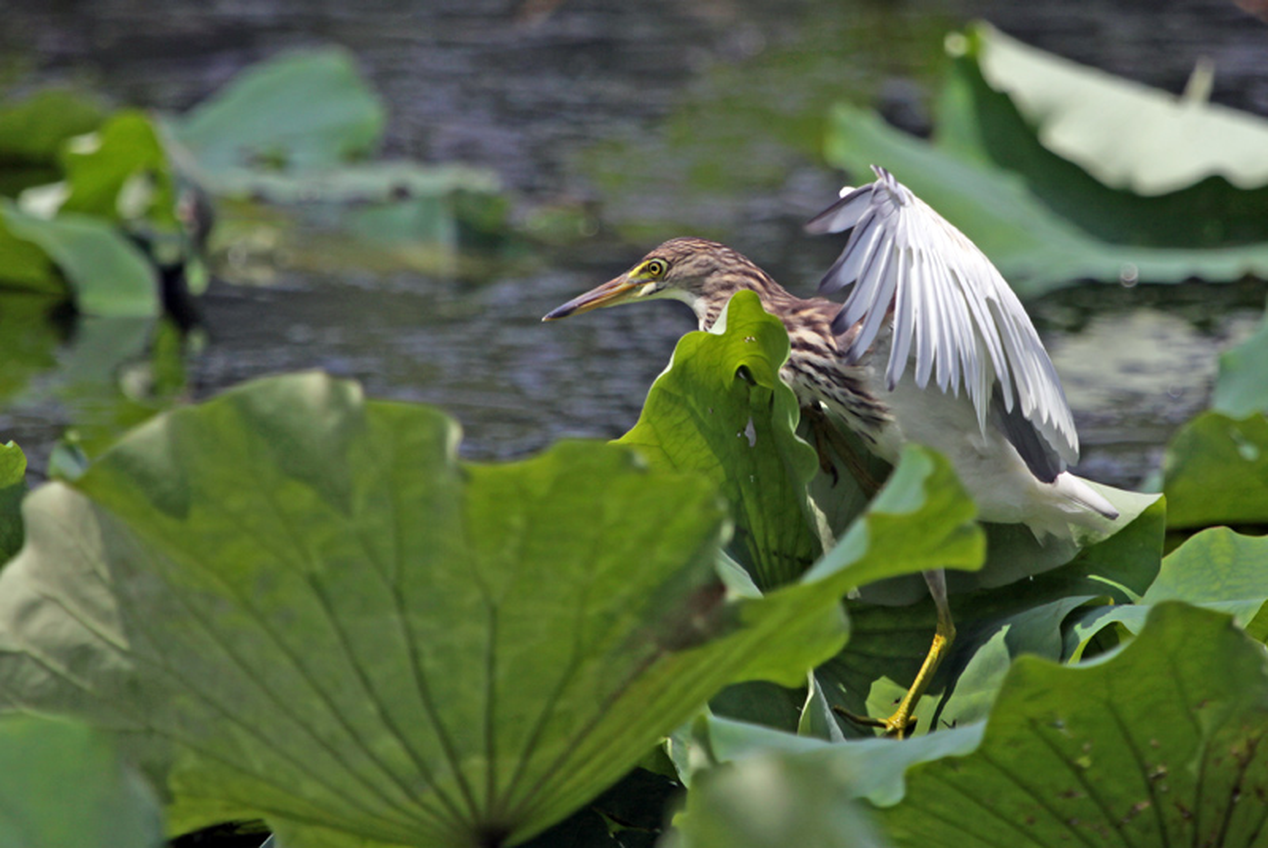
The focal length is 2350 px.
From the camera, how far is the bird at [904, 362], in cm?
Looking through the camera, the bird at [904, 362] is about 116.0 cm away.

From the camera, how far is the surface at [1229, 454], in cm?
Looking through the camera, the surface at [1229, 454] is about 135.4 cm away.

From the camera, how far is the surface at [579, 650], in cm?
Looking through the camera, the surface at [579, 650] is about 97.3 cm away.

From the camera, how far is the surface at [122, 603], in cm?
Looking through the camera, the surface at [122, 603] is about 97.6 cm away.

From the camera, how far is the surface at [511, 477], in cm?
Looking through the camera, the surface at [511, 477] is about 94.8 cm away.

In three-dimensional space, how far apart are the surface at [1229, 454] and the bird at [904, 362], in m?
The 3D distance between the surface at [1229, 454] and the bird at [904, 362] comes to 0.290 m.

